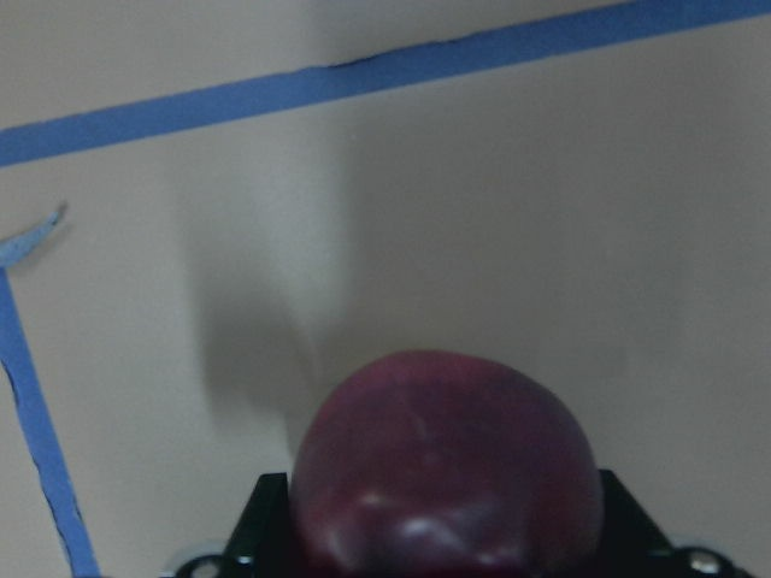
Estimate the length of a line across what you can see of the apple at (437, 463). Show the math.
Physical span ≈ 7.8 cm
Opposite edges: (295, 462), (594, 465)
Span in the image = √((594 - 295)² + (465 - 462)²) = 299 px
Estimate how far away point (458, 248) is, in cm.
15.8
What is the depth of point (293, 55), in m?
0.148
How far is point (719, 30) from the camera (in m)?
0.146
